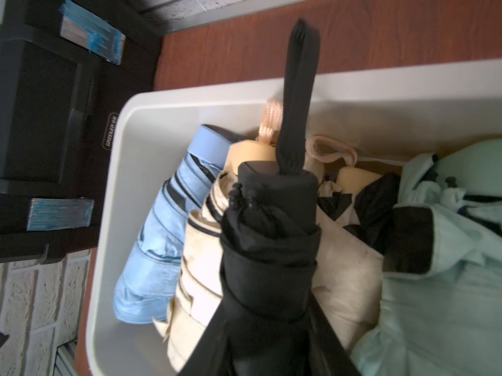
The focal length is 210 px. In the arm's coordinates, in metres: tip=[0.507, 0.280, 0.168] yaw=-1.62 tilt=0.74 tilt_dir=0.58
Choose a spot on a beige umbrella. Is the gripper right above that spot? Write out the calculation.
Beige umbrella: pixel (200, 260)
Where the gripper would land: (281, 295)
Gap right in the image ≈ -0.056 m
Gap up in the image ≈ 0.010 m
Image right, in the arm's axes = (cos(yaw), sin(yaw)) = (cos(-1.62), sin(-1.62)) = (-0.049, -0.999)
Image up, in the arm's axes = (-sin(yaw), cos(yaw)) = (0.999, -0.049)
Move = gap right * image right + gap up * image up = -0.056 * (-0.049, -0.999) + 0.010 * (0.999, -0.049) = (0.013, 0.055) m
New position = tip + move = (0.507, 0.280) + (0.013, 0.055) = (0.520, 0.335) m
Length of the move = sqrt(0.013^2 + 0.055^2) = 0.057 m
Lined up (within 0.02 m)? 0.057 >= 0.02, so no
